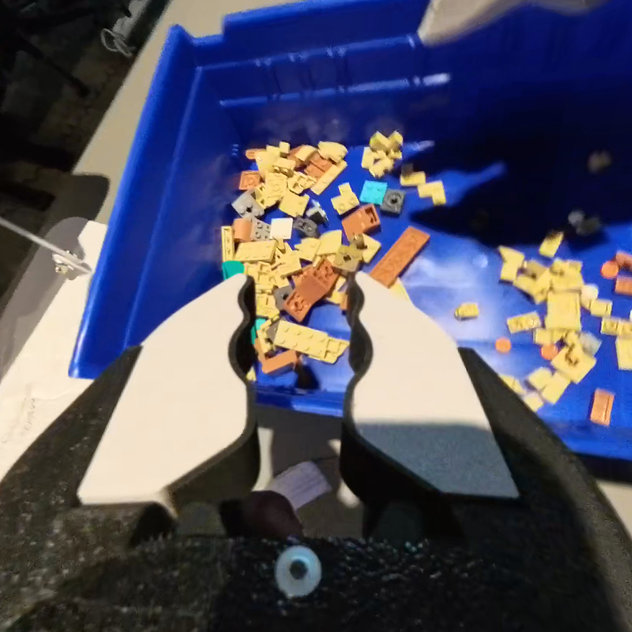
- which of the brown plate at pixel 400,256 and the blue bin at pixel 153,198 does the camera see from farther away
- The brown plate
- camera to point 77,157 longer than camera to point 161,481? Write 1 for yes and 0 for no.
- 1
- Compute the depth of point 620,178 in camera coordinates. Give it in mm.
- 237 millimeters
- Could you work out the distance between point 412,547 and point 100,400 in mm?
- 63 millimeters
